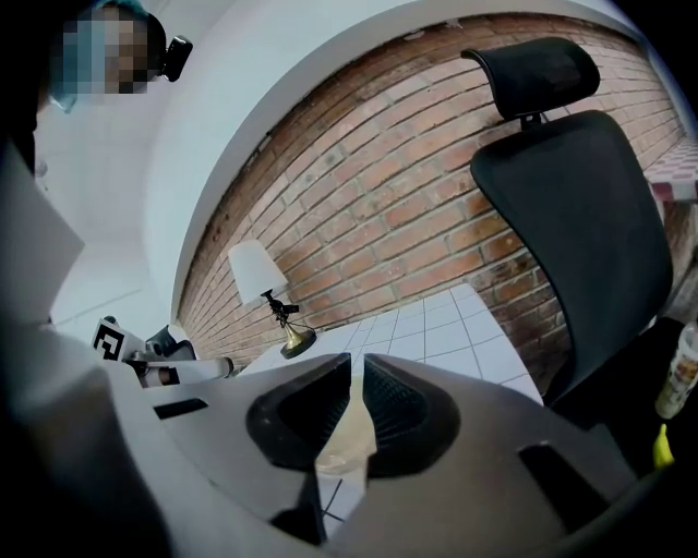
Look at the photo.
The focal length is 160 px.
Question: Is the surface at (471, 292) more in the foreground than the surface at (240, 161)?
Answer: Yes

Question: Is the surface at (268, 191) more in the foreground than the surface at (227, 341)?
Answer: Yes

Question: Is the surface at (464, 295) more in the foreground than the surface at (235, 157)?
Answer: Yes

